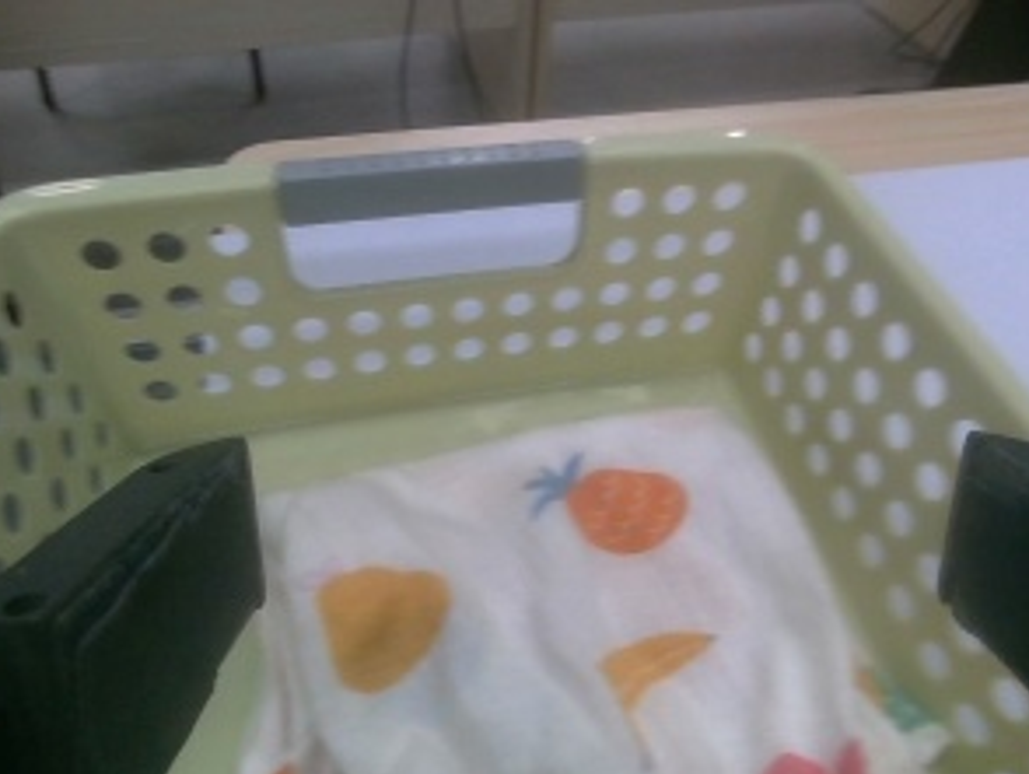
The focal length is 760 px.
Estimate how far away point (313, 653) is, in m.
0.167
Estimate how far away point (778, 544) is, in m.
0.187
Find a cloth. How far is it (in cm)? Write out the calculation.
Position in the image: (607, 646)
Endpoints: (264, 625), (845, 625)
Apparent span = 845 - 264 = 581 px
True span ≈ 13.2 cm
Distance from the camera = focal length × true span / apparent span = 760 × 13.2 / 581 = 17.3 cm
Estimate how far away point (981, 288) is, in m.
0.304
